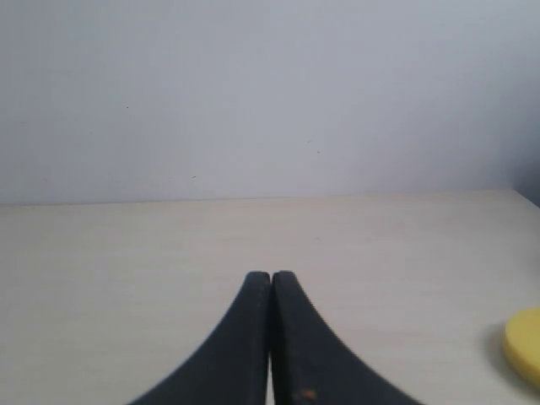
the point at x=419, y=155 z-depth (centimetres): 69.4
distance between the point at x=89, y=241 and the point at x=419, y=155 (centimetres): 53.2
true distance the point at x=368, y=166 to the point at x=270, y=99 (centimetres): 20.1
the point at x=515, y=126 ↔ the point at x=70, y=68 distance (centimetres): 69.9
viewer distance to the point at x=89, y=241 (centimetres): 59.7
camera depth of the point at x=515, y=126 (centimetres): 67.4
